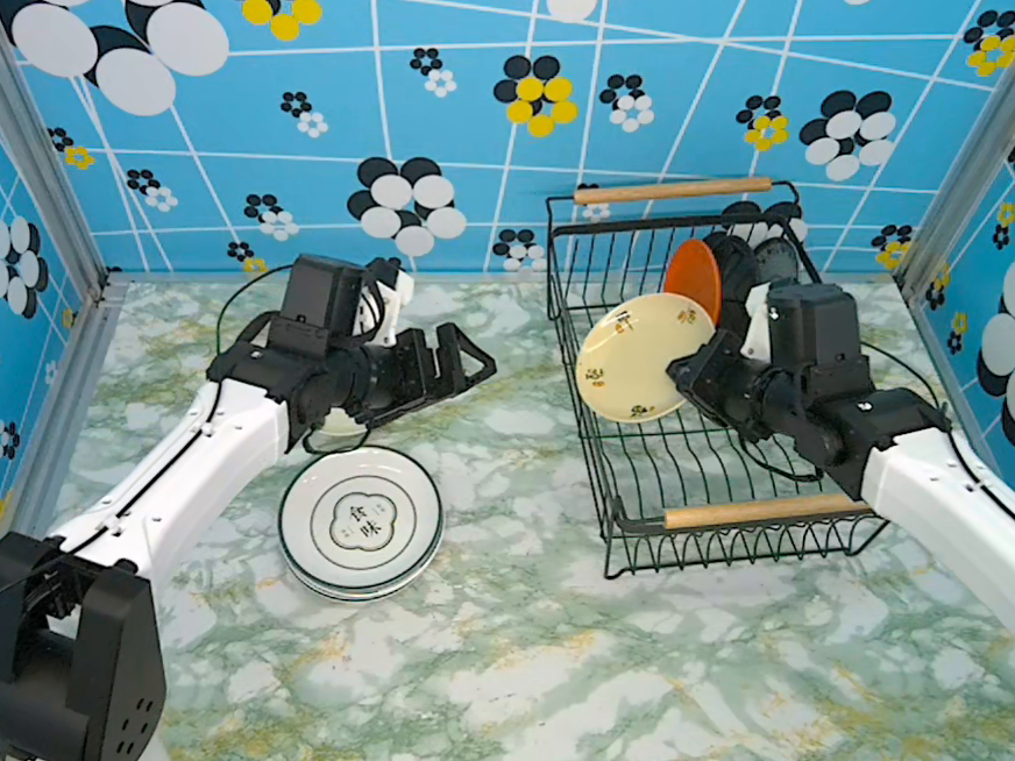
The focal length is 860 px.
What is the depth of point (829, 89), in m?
1.04
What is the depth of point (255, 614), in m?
0.92
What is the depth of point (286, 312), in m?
0.68
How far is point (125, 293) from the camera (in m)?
1.22
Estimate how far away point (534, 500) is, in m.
1.01
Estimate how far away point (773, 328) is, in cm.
68.3
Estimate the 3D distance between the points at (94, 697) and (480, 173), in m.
0.84
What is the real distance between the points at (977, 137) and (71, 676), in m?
1.14
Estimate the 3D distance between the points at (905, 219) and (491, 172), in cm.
59.0
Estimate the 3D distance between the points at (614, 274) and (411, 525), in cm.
43.9
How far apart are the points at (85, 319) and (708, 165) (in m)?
0.90
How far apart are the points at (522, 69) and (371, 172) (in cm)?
24.6
